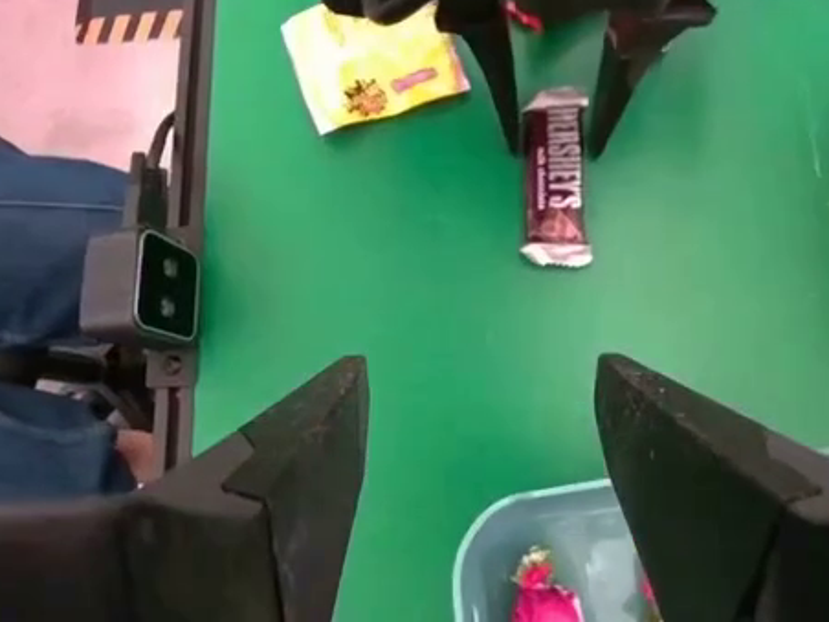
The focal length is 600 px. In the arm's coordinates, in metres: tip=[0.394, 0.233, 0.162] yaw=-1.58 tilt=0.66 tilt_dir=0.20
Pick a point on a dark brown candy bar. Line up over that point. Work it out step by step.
Dark brown candy bar: pixel (556, 246)
Going straight down, the gripper lands at: (508, 434)
Error right in the picture: about 0.024 m
Error up in the picture: about 0.081 m
Picture right, in the arm's axes = (cos(yaw), sin(yaw)) = (cos(-1.58), sin(-1.58)) = (-0.009, -1.000)
Picture up, in the arm's axes = (-sin(yaw), cos(yaw)) = (1.000, -0.009)
Move = error right * picture right + error up * picture up = 0.024 * (-0.009, -1.000) + 0.081 * (1.000, -0.009) = (0.081, -0.025) m
Goal = tip + move = (0.394, 0.233) + (0.081, -0.025) = (0.475, 0.208) m
Distance to move = sqrt(0.081^2 + (-0.025)^2) = 0.085 m
Lined up already (within 0.02 m)? 0.085 >= 0.02, so no
